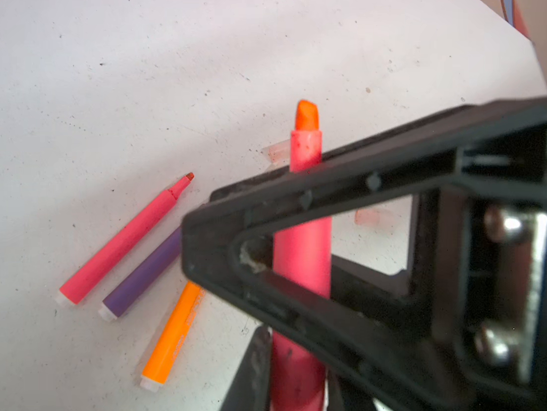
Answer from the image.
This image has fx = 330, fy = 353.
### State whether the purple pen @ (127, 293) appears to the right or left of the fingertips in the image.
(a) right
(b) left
b

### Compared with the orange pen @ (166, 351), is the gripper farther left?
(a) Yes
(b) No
b

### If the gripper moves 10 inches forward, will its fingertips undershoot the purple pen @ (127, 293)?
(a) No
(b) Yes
a

